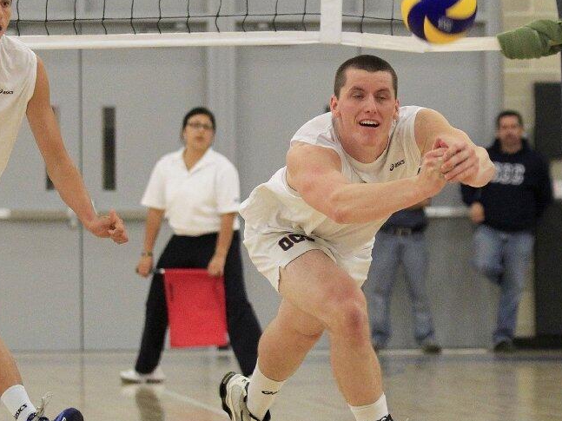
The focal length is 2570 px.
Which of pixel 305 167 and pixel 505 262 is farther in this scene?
pixel 505 262

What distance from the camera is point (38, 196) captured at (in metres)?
22.7

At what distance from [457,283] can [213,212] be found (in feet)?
21.5

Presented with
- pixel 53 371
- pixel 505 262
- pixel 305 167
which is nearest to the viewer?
pixel 305 167

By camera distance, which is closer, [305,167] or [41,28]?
[305,167]

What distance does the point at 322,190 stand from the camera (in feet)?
26.1

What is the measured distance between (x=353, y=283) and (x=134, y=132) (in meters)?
14.4

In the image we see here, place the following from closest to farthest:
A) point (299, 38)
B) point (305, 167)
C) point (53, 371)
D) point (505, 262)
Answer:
point (305, 167), point (299, 38), point (53, 371), point (505, 262)

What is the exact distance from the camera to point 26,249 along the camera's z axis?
74.1 feet

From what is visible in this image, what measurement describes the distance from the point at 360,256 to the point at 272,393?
22.7 inches

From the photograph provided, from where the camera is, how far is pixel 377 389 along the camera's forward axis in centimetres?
838

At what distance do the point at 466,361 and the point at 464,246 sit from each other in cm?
292

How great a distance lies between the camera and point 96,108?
22795mm

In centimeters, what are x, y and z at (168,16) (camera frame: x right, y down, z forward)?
(-100, -172, 2268)

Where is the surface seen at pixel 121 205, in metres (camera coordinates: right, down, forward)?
(-1.42, -0.05, 22.80)

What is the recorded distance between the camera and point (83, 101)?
22.7 metres

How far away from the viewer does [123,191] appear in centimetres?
2281

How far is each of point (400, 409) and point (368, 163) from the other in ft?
16.8

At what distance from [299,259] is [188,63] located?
14335 mm

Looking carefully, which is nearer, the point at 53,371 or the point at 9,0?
the point at 9,0

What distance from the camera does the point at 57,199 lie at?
75.1 ft

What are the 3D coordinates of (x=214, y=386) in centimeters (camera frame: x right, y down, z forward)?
(-43, 114, 1656)

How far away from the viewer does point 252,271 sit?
22.7 metres
